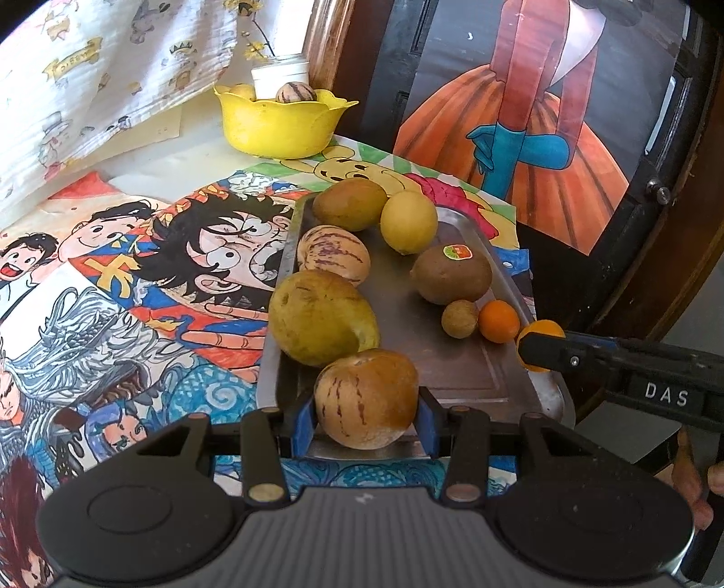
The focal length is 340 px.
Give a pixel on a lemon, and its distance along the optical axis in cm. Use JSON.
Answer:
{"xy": [408, 221], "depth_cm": 28.8}

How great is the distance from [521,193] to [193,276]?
0.771 metres

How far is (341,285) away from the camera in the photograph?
173 millimetres

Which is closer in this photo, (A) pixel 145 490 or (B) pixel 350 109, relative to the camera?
(A) pixel 145 490

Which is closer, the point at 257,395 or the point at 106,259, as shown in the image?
the point at 257,395

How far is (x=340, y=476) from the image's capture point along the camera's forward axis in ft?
0.492

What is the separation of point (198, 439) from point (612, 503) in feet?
0.324

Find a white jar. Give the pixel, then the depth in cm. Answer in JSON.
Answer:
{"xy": [280, 77], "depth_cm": 35.9}

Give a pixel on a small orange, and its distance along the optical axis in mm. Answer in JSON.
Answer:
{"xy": [499, 320], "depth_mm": 235}

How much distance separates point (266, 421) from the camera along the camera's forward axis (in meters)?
0.093

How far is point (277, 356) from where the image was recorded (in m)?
0.184

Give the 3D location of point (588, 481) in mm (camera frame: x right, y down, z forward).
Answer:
(49, 36, 54)

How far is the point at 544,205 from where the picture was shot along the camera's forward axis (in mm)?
732

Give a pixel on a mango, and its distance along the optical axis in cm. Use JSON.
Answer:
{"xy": [321, 323], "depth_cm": 16.5}

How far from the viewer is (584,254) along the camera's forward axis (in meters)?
0.771

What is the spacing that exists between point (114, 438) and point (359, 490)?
0.141m

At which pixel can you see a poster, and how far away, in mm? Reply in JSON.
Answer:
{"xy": [520, 113], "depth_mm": 615}

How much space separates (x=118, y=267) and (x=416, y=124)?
72.3cm

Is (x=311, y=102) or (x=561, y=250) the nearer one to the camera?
(x=311, y=102)

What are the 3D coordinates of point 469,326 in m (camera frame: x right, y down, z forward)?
(0.074, 0.009, 0.232)

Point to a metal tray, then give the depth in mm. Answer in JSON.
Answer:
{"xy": [457, 362], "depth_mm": 231}

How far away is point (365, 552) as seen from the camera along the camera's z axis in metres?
0.044

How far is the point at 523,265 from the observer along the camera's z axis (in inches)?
13.27
